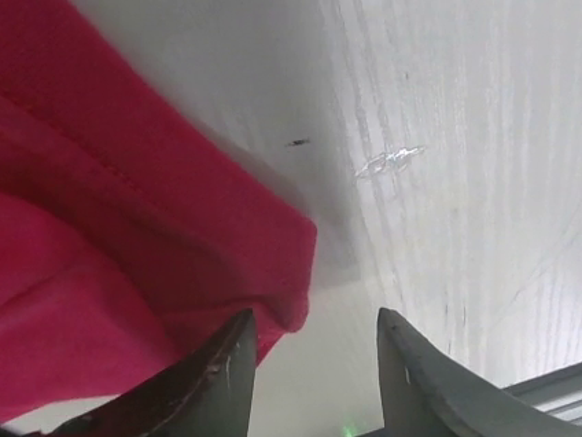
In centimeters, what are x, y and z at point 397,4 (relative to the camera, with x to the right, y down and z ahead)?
(2.1, -4.1, 10.4)

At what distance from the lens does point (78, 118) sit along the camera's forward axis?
4.19 inches

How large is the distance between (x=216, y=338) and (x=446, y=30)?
81mm

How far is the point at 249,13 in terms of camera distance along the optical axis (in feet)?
0.330

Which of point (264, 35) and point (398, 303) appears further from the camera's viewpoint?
point (398, 303)

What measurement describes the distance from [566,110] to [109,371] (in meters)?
0.138

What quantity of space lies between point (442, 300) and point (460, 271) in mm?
15

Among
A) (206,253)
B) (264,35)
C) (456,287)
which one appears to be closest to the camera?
(264,35)

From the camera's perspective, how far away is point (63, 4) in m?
0.094

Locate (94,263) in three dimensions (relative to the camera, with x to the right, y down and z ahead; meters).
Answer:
(-0.046, 0.010, 0.125)

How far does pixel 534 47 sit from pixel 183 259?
0.311ft

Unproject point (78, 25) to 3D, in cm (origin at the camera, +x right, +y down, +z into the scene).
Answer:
(-3.7, -3.3, 9.6)

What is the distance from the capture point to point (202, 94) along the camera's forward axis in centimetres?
11.1

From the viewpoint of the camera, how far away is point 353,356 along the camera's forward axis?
0.196m

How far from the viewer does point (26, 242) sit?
4.54 inches

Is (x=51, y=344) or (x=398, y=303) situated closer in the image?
(x=51, y=344)

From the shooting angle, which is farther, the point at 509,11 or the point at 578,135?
the point at 578,135

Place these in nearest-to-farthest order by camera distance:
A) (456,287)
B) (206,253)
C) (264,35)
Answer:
(264,35)
(206,253)
(456,287)

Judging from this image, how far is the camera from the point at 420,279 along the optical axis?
0.170 m

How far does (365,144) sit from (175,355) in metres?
0.079

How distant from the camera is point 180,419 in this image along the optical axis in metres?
0.073

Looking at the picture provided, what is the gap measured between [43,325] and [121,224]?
1.25 inches

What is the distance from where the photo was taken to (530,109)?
0.420ft
